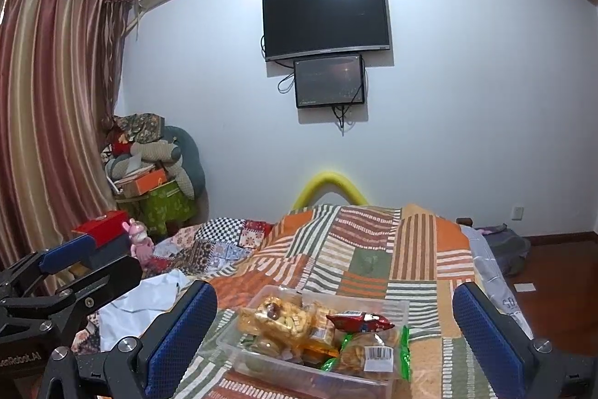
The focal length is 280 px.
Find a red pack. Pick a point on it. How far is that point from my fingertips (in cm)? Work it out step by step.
Where the fingertips would meet: pixel (336, 285), depth ≈ 12.9 cm
Red pack: pixel (360, 320), depth ≈ 36.0 cm
Ahead = object depth - fingertip depth = 36.0 - 12.9 = 23.1 cm
Right of the fingertips ≈ 3.5 cm
Down from the fingertips ≈ 11.6 cm
Distance = √(ahead² + right² + down²) = √(23.1² + 3.5² + 11.6²) = 26.1 cm
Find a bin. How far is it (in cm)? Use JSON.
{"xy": [310, 379], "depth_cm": 31.1}
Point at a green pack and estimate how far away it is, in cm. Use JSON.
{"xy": [405, 354], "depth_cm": 29.1}
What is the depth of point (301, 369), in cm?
30.5
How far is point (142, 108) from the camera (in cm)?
175.4
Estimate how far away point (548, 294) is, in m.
1.20
